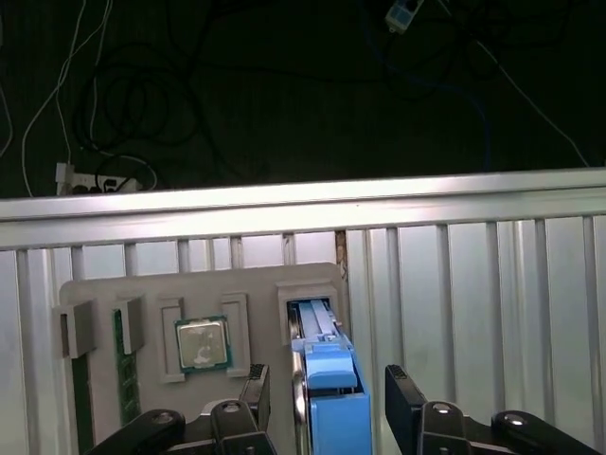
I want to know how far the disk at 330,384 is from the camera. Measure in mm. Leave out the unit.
125

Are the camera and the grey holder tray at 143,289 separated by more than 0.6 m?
No.

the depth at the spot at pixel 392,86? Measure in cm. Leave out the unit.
112.3

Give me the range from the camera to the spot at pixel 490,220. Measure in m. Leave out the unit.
0.293

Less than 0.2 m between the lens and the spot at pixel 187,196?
No.

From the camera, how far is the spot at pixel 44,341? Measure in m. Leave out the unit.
0.278

